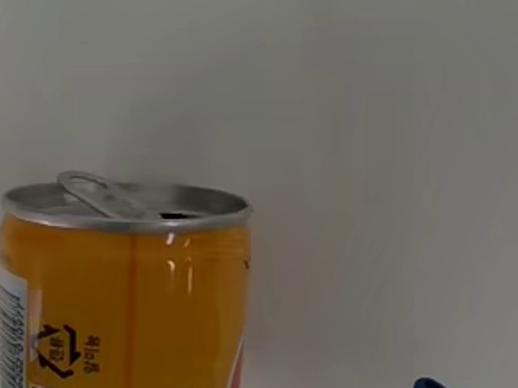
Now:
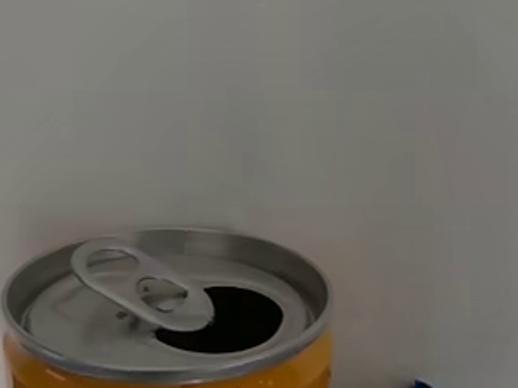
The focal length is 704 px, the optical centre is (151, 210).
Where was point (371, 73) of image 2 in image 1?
[294, 59]
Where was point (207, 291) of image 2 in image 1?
[157, 213]
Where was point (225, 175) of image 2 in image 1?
[181, 135]
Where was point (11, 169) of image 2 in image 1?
[14, 126]
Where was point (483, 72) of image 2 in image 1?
[377, 60]
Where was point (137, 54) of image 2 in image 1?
[119, 38]
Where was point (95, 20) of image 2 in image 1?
[88, 10]
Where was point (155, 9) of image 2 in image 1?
[135, 4]
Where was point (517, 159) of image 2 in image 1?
[404, 129]
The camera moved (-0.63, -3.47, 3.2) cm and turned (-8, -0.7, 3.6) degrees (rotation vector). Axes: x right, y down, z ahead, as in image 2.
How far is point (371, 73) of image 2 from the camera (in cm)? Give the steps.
Match in image 1: (294, 59)
Lens distortion: small
With the camera's turn undone = (294, 59) rotated by (8, 0.7, -3.6) degrees = (296, -58)
Parallax in y = -58 - 73 = -131 px
Pixels from centre = -58 - 210 = -268 px
Depth = (focal length * move down - pixels from centre * move ahead) / parallax = (704 * (-3.47) - (-268) * 3.2) / (-131) = (-2442.88 - (-857.6)) / (-131) = -1585.28 / (-131) = 12.1 cm
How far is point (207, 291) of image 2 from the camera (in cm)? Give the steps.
Match in image 1: (157, 213)
Lens distortion: small
With the camera's turn undone = (157, 213) rotated by (8, 0.7, -3.6) degrees = (163, 114)
Parallax in y = 114 - 291 = -177 px
Pixels from centre = 114 - 210 = -96 px
Depth = (focal length * move down - pixels from centre * move ahead) / parallax = (704 * (-3.47) - (-96) * 3.2) / (-177) = (-2442.88 - (-307.2)) / (-177) = -2135.68 / (-177) = 12.1 cm
